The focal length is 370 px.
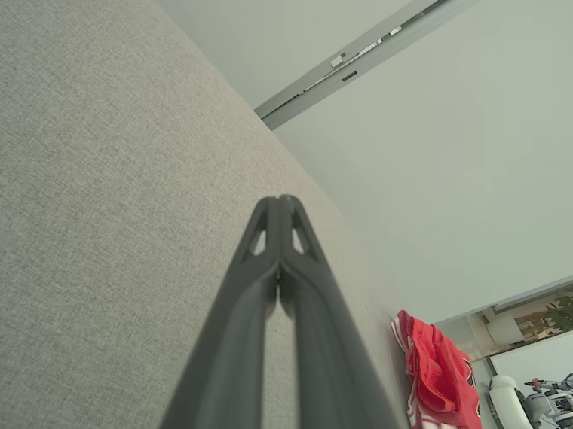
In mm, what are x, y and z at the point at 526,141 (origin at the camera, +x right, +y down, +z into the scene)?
(595, -181, 930)

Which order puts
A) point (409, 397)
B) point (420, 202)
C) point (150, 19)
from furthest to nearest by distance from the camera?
point (420, 202)
point (409, 397)
point (150, 19)

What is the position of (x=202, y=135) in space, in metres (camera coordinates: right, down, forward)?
(-0.083, -0.079, 0.357)

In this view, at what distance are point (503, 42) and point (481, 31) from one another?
56 millimetres

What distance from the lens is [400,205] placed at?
3.493ft

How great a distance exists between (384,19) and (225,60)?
1.117 feet

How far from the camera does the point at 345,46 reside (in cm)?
76.6

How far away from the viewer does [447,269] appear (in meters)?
1.242

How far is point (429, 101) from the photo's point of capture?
859mm

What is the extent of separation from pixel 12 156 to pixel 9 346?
0.100 m

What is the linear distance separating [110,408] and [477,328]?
506.1 centimetres

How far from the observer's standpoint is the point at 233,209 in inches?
13.65

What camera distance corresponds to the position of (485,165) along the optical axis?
974 mm

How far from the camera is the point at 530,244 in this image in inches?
45.77

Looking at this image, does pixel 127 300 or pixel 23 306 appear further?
pixel 127 300

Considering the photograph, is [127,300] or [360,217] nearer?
[127,300]

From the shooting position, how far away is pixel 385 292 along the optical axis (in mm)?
660
